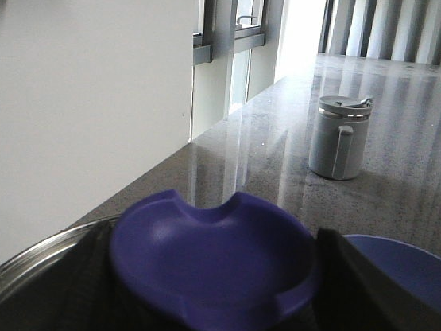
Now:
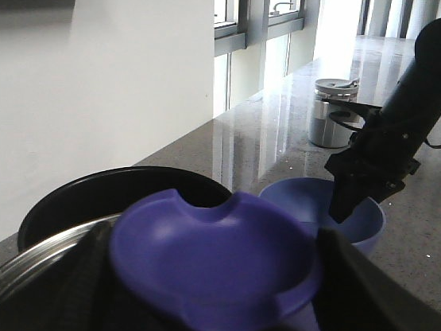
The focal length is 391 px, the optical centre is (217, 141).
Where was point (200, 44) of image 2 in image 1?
[178, 51]
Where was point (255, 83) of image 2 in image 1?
[221, 101]
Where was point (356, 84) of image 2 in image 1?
[369, 104]
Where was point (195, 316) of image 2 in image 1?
on the gripper
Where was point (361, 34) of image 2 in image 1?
[323, 52]
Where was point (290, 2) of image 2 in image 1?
[252, 16]
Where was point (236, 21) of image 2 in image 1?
[201, 32]
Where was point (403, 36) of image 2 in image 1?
[363, 55]
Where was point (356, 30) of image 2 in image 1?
[317, 48]
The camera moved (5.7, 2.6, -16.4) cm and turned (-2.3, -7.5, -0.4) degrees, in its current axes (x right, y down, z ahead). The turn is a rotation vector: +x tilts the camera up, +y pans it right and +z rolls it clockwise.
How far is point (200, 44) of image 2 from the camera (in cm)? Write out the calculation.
Match in image 1: (178, 51)
Lens distortion: small
With the camera's turn undone = (178, 51) rotated by (2.3, 7.5, 0.4) degrees = (230, 35)
Shift in x = 230 − 200 = 30 px
Pixels from centre = 230 − 217 = 13 px
Depth = (focal length × move right − pixels from centre × move ahead) ÷ shift = (391 × 5.7 − 13 × (-16.4)) ÷ 30 = (2228.7 − (-213.2)) ÷ 30 = 2441.9 ÷ 30 = 81.4 cm
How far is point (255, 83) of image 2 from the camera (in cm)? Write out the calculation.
Match in image 1: (221, 101)
Lens distortion: small
With the camera's turn undone = (221, 101) rotated by (2.3, 7.5, 0.4) degrees = (273, 85)
Shift in x = 273 − 255 = 18 px
Pixels from centre = 273 − 217 = 56 px
Depth = (focal length × move right − pixels from centre × move ahead) ÷ shift = (391 × 5.7 − 56 × (-16.4)) ÷ 18 = (2228.7 − (-918.4)) ÷ 18 = 3147.1 ÷ 18 = 174.8 cm
